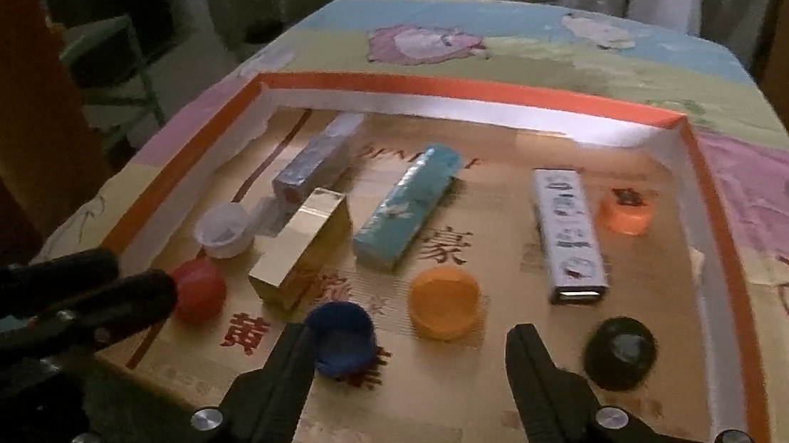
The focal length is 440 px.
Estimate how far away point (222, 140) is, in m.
0.272
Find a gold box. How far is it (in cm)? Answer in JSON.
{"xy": [302, 255], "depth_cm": 19.0}
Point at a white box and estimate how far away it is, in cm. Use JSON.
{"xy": [570, 225], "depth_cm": 19.8}
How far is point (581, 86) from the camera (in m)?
0.331
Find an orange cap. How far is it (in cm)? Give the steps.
Position in the image: (445, 303)
Opposite edges: (445, 265), (445, 341)
Apparent size = 341 − 265 = 76 px
True size ≈ 3.2 cm
Distance from the camera = focal length × true size ÷ apparent size = 440 × 3.2 ÷ 76 = 18.5 cm
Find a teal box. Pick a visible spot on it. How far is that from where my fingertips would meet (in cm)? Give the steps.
Where the fingertips would meet: pixel (416, 340), depth ≈ 12.9 cm
Teal box: pixel (409, 203), depth ≈ 21.5 cm
Ahead = object depth − fingertip depth = 21.5 − 12.9 = 8.6 cm
Right of the fingertips ≈ -0.3 cm
Down from the fingertips ≈ -4.4 cm
Distance = √(ahead² + right² + down²) = √(8.6² + (-0.3)² + (-4.4)²) = 9.7 cm
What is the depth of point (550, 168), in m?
0.227
